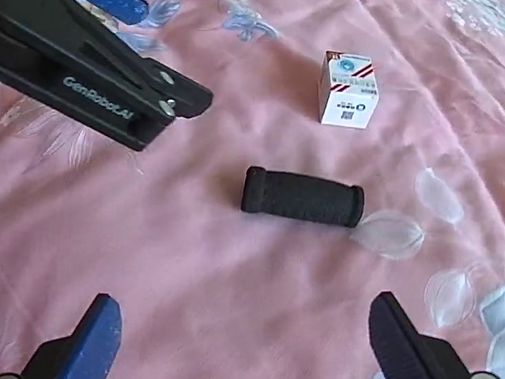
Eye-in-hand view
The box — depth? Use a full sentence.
The camera sees the box at a depth of 34.6 cm.
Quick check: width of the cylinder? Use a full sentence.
The span of the cylinder from edge to edge is 3.2 cm.
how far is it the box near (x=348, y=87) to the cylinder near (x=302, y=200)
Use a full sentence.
The actual distance between the box and the cylinder is close to 12.5 cm.
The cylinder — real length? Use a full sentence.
From one end to the other, the cylinder is roughly 8.5 cm.
